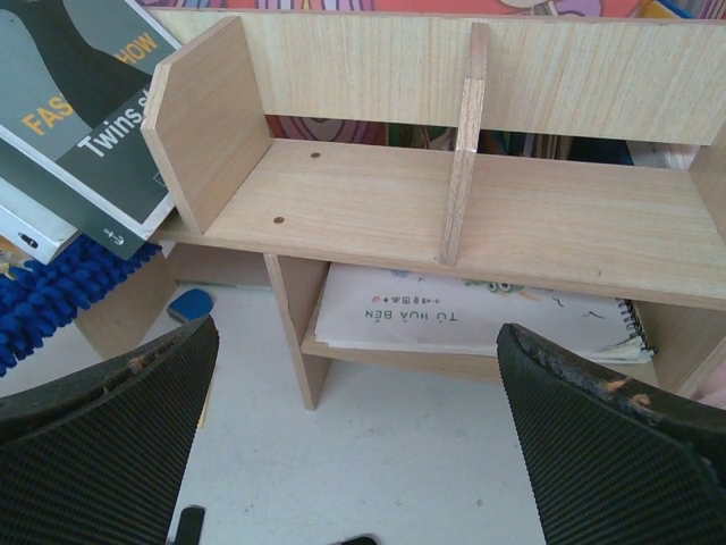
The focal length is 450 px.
1. From the camera, how far is point (503,313)? Give it in cm. Format: JSON
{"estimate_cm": 40.9}
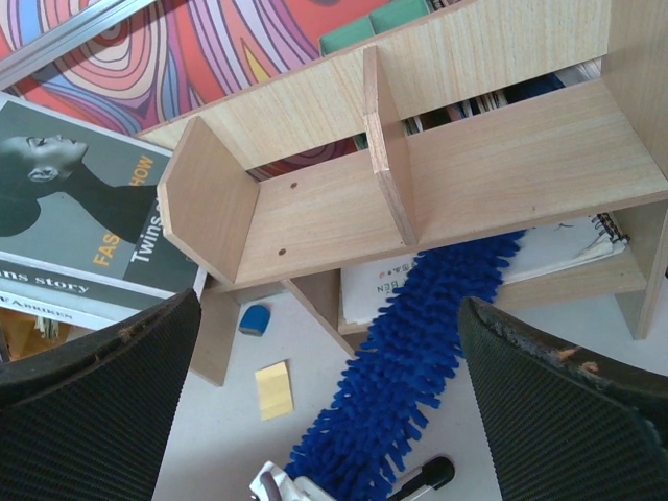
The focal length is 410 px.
2. From the camera, how far is point (104,284)? Give it in cm. Format: JSON
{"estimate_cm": 35.6}
